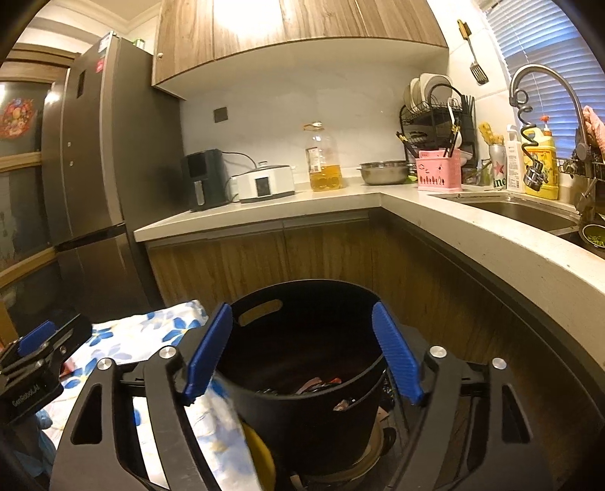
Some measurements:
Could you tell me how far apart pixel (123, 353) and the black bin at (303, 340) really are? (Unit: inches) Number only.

13.6

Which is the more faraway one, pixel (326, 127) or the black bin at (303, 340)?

pixel (326, 127)

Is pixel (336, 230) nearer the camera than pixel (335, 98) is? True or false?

True.

